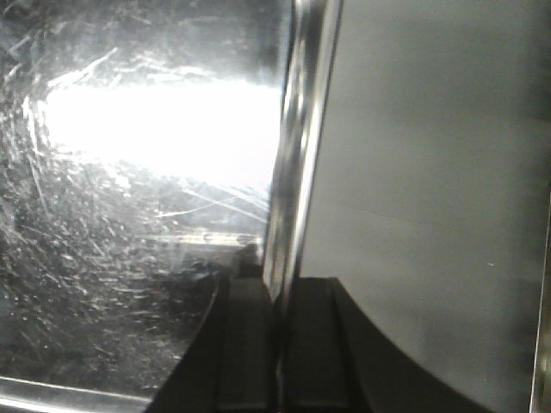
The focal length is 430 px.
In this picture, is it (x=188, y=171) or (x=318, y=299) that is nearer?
(x=318, y=299)

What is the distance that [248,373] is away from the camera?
0.243 ft

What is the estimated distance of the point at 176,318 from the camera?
0.493ft

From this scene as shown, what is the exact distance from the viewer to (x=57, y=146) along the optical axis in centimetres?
14.3

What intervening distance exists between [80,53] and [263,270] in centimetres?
9.3

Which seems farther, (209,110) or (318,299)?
(209,110)

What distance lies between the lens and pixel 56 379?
15.8 centimetres

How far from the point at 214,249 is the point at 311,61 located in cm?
7.2

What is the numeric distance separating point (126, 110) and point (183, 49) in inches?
1.08

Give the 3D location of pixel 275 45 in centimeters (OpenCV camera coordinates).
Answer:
(0.0, -4.8, 13.9)

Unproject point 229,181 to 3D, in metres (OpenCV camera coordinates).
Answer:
(-0.015, -0.004, 0.142)

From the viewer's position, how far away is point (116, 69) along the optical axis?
0.455 feet

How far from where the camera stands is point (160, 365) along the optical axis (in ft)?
0.504

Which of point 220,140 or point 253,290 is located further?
point 220,140

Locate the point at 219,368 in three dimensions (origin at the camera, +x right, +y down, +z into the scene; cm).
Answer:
(-0.9, 3.0, 7.4)

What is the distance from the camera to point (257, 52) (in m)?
0.140

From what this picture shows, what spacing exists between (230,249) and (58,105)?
7.3 cm

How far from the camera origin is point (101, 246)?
0.147 m

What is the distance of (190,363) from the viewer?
7.3cm

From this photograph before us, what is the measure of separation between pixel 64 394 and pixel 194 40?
0.133m

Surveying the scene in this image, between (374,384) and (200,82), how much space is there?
0.349ft
